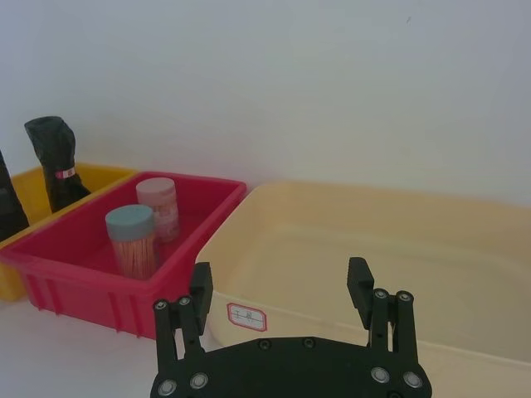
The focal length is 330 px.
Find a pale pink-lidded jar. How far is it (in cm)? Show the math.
Location: (155, 192)
Edge pixels: (154, 178), (162, 240)
Apparent span = √((162 - 154)² + (240 - 178)²) = 63 px
Real span ≈ 8.3 cm
Distance from the camera = focal length × real span / apparent span = 330 × 8.3 / 63 = 43.5 cm
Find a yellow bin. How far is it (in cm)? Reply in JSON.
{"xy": [98, 178], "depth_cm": 52.7}
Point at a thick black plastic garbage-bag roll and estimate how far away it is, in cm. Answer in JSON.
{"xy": [51, 134], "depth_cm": 41.6}
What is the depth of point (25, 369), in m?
0.282
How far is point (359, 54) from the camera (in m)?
0.374
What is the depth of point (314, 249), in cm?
43.5
